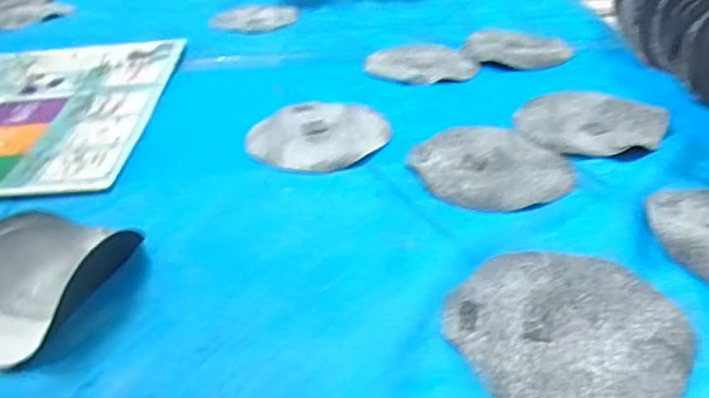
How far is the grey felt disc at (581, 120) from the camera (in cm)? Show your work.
Edges: (513, 117), (668, 129)
Actual span ≈ 16.0 cm
Span in pixels = √((668 - 513)² + (129 - 117)²) = 155 px
Focal length ≈ 580 px
Depth = focal length · actual span / span in pixels = 580 · 16.0 / 155 = 59.9 cm
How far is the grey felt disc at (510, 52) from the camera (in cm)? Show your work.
Edges: (465, 41), (569, 59)
Actual span ≈ 14.2 cm
Span in pixels = √((569 - 465)² + (59 - 41)²) = 106 px
Depth = focal length · actual span / span in pixels = 580 · 14.2 / 106 = 77.7 cm
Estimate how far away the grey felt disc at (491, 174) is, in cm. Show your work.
Edges: (409, 168), (572, 168)
Actual span ≈ 15.3 cm
Span in pixels = 572 - 409 = 163 px
Depth = focal length · actual span / span in pixels = 580 · 15.3 / 163 = 54.4 cm
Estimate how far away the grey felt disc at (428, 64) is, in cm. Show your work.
Edges: (363, 64), (478, 64)
Actual span ≈ 15.0 cm
Span in pixels = 478 - 363 = 115 px
Depth = focal length · actual span / span in pixels = 580 · 15.0 / 115 = 75.7 cm
